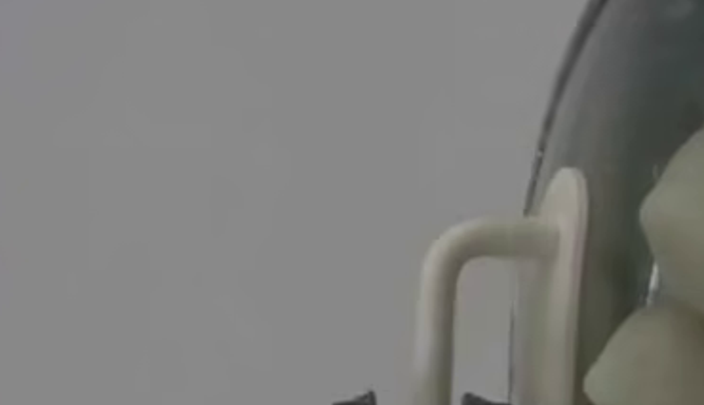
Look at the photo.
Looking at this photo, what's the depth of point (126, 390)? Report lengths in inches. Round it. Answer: approximately 20 in
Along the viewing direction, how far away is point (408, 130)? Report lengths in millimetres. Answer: approximately 510 mm
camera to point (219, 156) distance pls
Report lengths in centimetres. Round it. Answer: approximately 51 cm
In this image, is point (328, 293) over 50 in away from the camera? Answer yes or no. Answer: no
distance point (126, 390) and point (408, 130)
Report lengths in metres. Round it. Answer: approximately 0.31 m
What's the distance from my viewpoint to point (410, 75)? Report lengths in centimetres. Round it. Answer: approximately 51 cm
